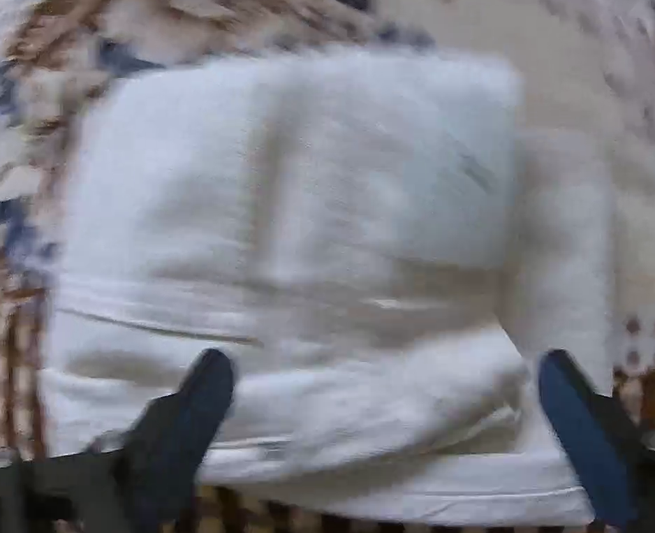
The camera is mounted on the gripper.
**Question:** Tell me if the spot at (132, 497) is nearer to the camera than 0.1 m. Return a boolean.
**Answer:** true

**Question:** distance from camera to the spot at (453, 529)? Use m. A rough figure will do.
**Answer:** 0.21

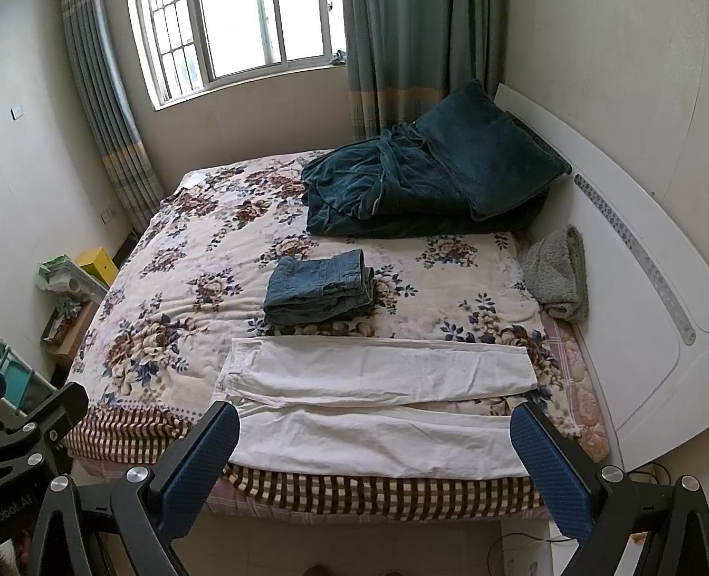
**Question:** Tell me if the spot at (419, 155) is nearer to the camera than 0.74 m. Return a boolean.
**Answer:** false

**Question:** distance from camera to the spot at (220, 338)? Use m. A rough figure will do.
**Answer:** 0.96

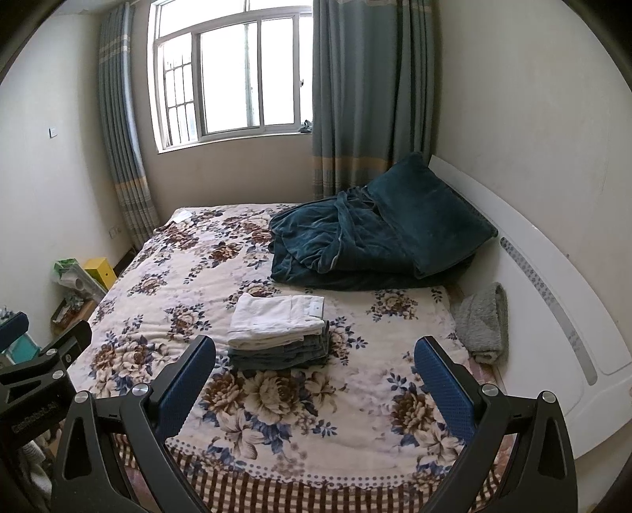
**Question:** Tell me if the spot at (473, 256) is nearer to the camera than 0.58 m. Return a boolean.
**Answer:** false

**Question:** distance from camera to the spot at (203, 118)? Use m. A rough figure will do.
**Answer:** 1.63

